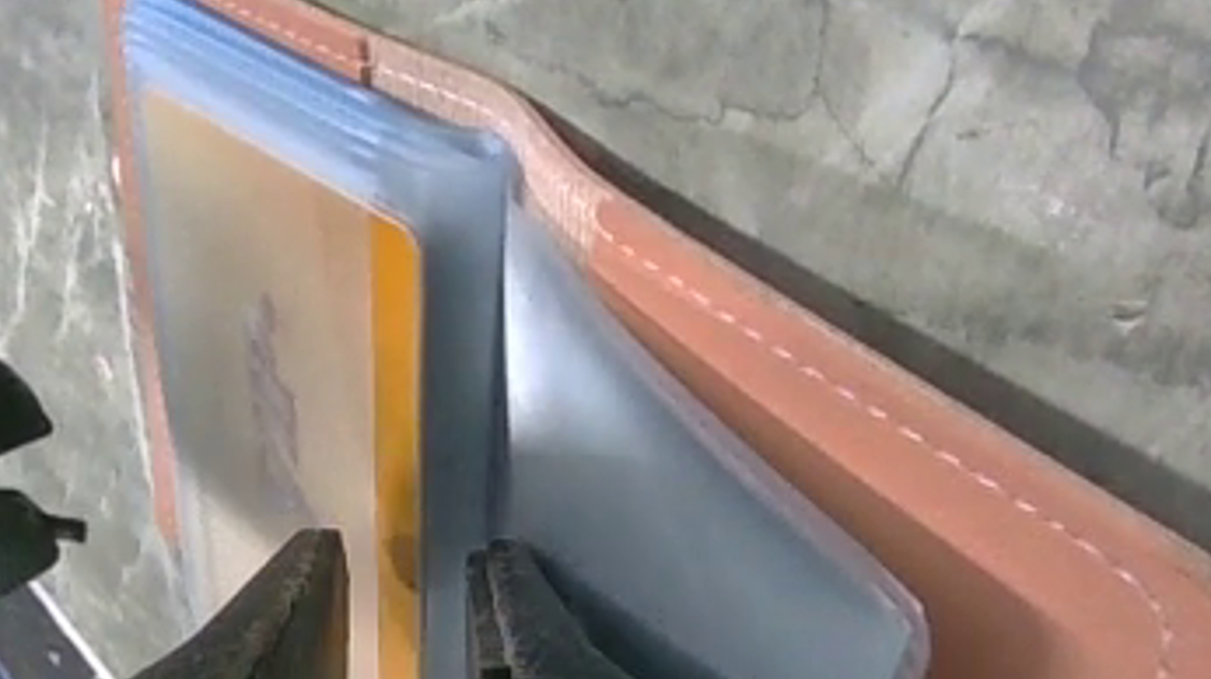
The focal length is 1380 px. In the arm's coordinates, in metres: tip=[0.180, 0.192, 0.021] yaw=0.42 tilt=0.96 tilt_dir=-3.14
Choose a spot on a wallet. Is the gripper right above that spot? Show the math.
Wallet: at (1083, 624)
Spot straight below the gripper: (431, 544)
Offset right in the image ≈ 0.065 m
Offset up in the image ≈ 0.028 m (measured parallel to the ground, though from here the point appears below the landing spot)
Image right, in the arm's axes = (cos(yaw), sin(yaw)) = (cos(0.42), sin(0.42)) = (0.913, 0.408)
Image up, in the arm's axes = (-sin(yaw), cos(yaw)) = (-0.408, 0.913)
Move = offset right × image right + offset up × image up = 0.065 × (0.913, 0.408) + 0.028 × (-0.408, 0.913) = (0.048, 0.052) m
New position = tip + move = (0.180, 0.192) + (0.048, 0.052) = (0.228, 0.244) m
Distance to move = √(0.048² + 0.052²) = 0.071 m
Lined up (within 0.02 m)? 0.071 ≥ 0.02, so no
